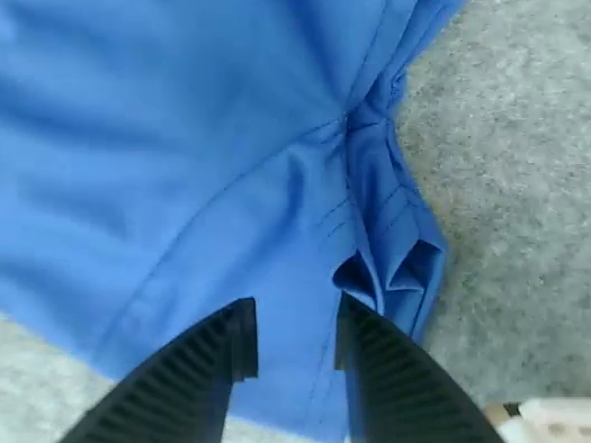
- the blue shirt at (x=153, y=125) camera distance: 0.194 m
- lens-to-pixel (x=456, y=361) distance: 0.196 m
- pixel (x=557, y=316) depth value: 0.186 m
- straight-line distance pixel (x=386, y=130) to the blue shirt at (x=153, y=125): 0.088 m
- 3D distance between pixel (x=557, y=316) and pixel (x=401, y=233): 0.066 m
